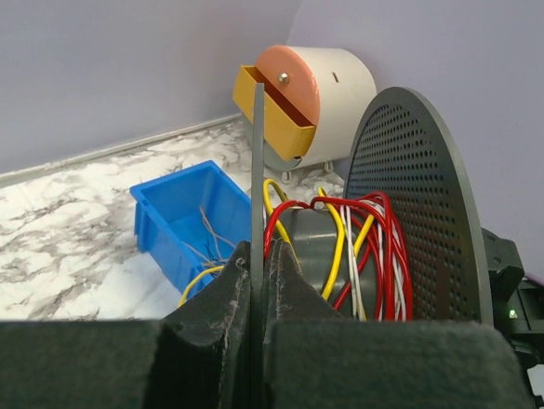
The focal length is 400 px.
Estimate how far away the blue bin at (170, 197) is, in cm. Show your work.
True size ≈ 18.3 cm
Edges: (140, 251), (234, 183)
Size in pixels = sqrt((234 - 140)^2 + (251 - 183)^2) = 116 px
Distance = focal length * true size / size in pixels = 400 * 18.3 / 116 = 63.1 cm
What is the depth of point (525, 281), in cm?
42.2
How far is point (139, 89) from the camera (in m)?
0.761
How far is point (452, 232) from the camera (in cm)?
12.7
